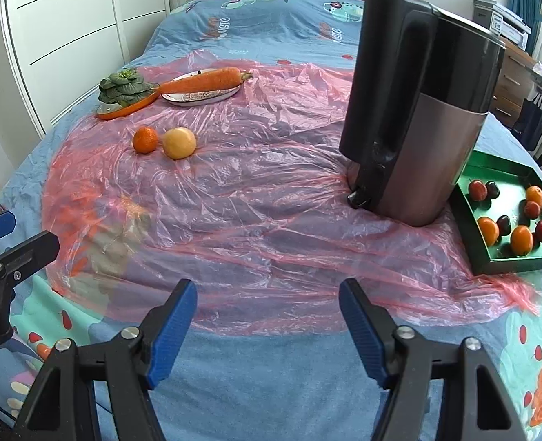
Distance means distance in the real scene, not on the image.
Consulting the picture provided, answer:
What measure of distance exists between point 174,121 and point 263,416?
456 mm

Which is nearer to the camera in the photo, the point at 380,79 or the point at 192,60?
the point at 380,79

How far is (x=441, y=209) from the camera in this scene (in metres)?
0.267

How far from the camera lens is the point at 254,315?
0.671ft

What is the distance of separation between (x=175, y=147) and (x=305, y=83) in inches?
13.28

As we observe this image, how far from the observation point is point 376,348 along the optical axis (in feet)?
0.228

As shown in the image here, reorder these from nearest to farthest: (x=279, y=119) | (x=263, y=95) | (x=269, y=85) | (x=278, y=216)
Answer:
1. (x=278, y=216)
2. (x=279, y=119)
3. (x=263, y=95)
4. (x=269, y=85)

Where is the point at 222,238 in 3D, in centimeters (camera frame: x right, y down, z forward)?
(-5.0, 1.9, 25.6)

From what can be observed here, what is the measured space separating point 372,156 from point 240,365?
0.669 ft

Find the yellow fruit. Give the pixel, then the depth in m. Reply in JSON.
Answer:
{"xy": [179, 143], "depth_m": 0.333}

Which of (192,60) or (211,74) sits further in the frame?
(192,60)

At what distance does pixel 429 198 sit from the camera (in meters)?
0.239

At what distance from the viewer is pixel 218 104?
44.0 cm

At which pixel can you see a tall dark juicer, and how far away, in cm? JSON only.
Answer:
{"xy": [418, 105], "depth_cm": 17.2}

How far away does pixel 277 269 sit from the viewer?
0.231 meters

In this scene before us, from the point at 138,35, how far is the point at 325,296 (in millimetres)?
1759

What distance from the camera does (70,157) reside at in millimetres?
350

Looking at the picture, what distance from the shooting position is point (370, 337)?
75 mm

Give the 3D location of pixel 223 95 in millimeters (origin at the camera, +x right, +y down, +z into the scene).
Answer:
(-95, -252, 456)

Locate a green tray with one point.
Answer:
(520,258)
